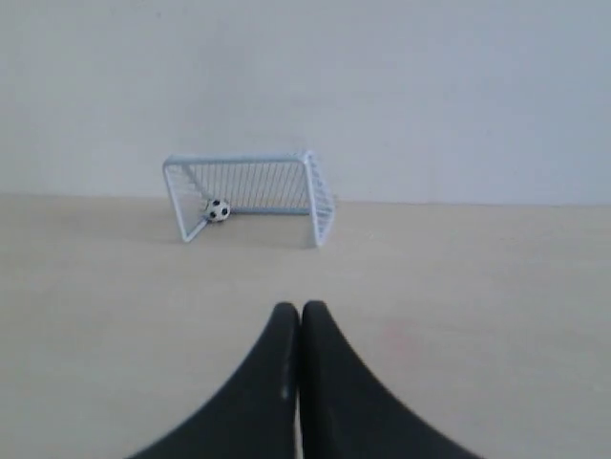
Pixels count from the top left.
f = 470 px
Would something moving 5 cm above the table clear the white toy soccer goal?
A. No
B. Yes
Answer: A
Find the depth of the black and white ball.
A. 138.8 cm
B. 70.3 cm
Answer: B
